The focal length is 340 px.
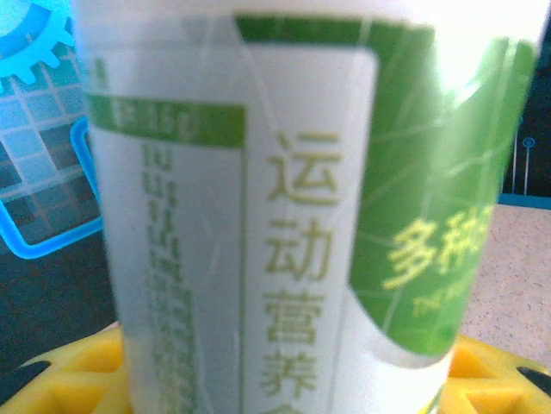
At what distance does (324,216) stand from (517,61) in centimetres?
3.1

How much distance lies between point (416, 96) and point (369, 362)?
3.6 cm

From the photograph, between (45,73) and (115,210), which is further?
(45,73)

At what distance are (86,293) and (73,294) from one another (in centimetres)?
1.7

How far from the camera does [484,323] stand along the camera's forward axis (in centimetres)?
35.5

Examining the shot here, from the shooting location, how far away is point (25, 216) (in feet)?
1.390

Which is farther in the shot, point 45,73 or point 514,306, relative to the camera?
point 45,73

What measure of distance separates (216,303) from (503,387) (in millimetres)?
52

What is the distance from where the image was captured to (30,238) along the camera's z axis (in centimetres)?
43.0

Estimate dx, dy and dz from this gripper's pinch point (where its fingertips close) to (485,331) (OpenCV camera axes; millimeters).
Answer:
(218, 96, 254)

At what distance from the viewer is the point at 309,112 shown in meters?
0.039

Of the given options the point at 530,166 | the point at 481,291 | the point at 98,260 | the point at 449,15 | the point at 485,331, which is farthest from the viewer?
the point at 530,166

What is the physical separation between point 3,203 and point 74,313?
6.95 inches

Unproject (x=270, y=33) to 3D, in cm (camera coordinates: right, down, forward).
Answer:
(-0.1, -1.9, 3.7)

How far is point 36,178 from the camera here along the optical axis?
42.7 centimetres

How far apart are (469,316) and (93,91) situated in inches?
16.79

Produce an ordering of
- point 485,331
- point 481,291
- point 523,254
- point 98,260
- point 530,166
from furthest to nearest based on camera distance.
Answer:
point 530,166, point 98,260, point 523,254, point 481,291, point 485,331

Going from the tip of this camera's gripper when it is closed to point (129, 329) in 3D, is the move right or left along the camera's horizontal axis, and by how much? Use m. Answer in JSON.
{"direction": "left", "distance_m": 0.025}

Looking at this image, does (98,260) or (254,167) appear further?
(98,260)

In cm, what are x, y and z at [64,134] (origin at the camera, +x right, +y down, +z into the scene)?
(-28.1, -9.5, 44.2)

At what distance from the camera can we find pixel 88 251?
1.568ft

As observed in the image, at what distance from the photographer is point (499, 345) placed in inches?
12.88

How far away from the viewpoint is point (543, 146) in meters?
0.548

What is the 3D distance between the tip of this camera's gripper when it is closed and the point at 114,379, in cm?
4.6

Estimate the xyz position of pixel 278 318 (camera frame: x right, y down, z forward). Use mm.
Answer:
(0, 15, 45)

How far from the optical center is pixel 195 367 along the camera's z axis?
1.91 inches

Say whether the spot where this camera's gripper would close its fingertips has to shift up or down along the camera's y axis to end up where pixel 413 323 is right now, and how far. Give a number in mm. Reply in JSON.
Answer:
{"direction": "up", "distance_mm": 18}
